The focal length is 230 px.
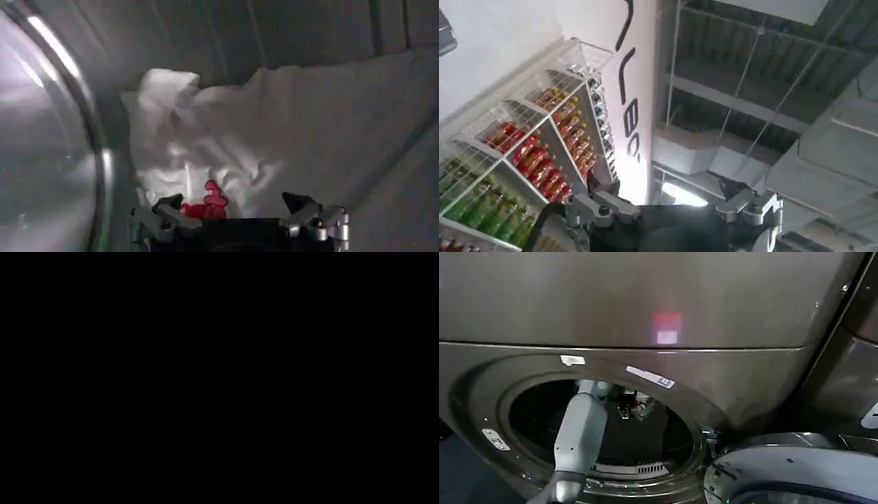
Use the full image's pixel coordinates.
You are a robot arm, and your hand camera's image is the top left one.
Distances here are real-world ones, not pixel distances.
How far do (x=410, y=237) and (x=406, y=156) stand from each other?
82mm

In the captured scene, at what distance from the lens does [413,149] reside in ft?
0.76

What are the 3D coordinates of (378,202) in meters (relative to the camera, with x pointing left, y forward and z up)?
(-0.171, 0.238, -0.081)

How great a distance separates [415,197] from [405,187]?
0.040 ft

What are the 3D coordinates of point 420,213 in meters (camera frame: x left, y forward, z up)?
(-0.205, 0.229, -0.089)

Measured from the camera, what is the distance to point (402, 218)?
0.23 metres

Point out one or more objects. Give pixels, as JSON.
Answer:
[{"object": "steel drum wall", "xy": [55, 150]}, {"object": "clothes", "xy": [226, 144]}]

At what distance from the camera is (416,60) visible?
0.23 m

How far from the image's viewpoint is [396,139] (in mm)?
237

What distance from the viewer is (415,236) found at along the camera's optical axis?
230 millimetres

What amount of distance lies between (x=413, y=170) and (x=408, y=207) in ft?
0.13

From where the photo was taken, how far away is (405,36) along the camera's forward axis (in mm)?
229

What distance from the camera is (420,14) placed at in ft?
0.73

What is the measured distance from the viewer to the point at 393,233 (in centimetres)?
23.5
